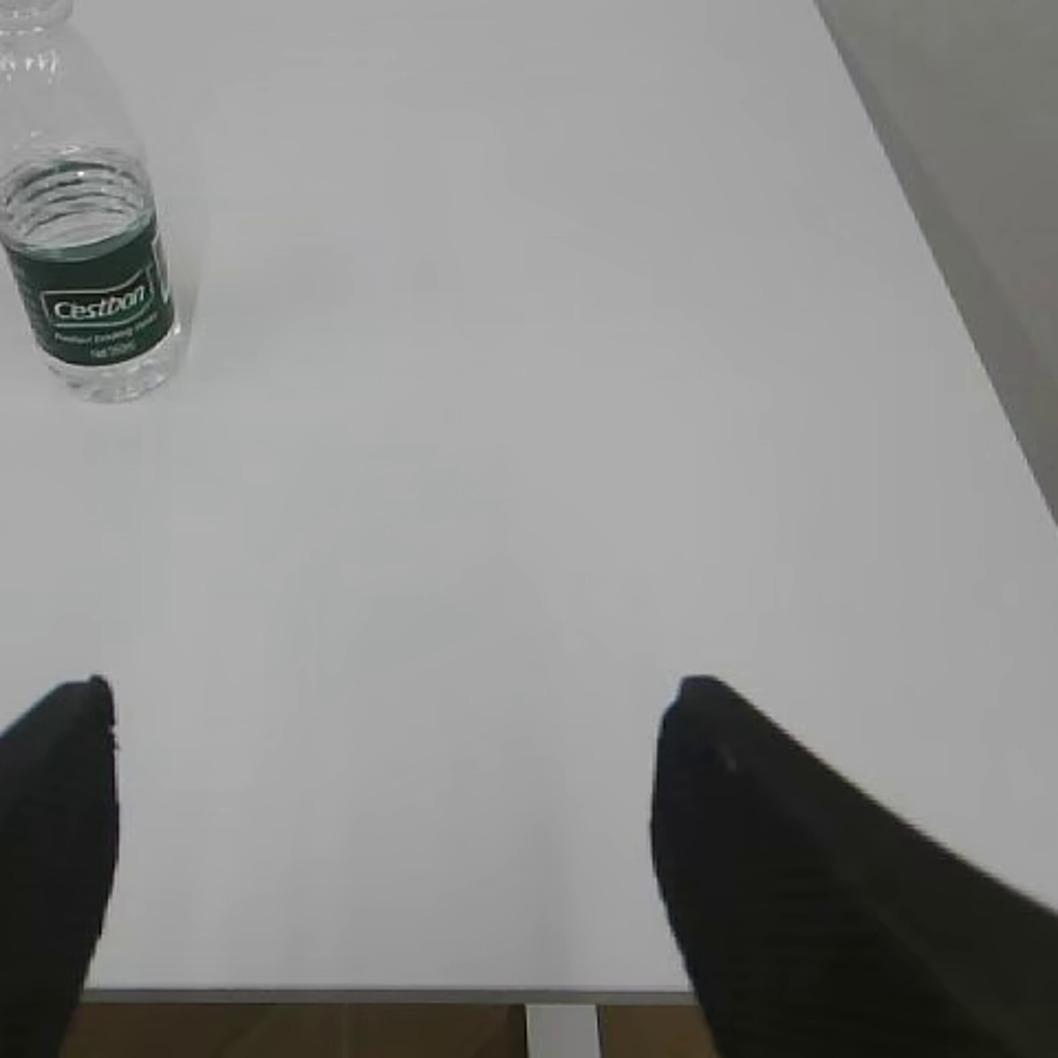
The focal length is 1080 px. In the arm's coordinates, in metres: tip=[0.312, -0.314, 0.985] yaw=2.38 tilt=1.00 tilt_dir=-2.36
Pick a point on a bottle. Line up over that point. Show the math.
Bottle: pixel (58, 153)
Where the gripper would land: (338, 995)
Offset right in the image ≈ -0.092 m
Offset up in the image ≈ 0.237 m
Image right, in the arm's axes = (cos(yaw), sin(yaw)) = (cos(2.38), sin(2.38)) = (-0.724, 0.690)
Image up, in the arm's axes = (-sin(yaw), cos(yaw)) = (-0.690, -0.724)
Move = offset right * image right + offset up * image up = -0.092 * (-0.724, 0.690) + 0.237 * (-0.690, -0.724) = (-0.097, -0.235) m
Goal = tip + move = (0.312, -0.314) + (-0.097, -0.235) = (0.215, -0.549) m
Distance to move = sqrt((-0.097)^2 + (-0.235)^2) = 0.254 m
Lined up to begin with (within 0.02 m)? 0.254 >= 0.02, so no
